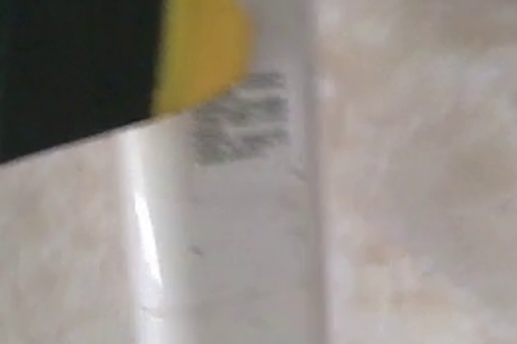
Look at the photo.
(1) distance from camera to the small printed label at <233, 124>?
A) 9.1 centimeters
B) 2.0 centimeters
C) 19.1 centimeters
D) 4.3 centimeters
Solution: C) 19.1 centimeters
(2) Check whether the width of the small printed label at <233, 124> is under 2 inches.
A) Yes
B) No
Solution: A) Yes
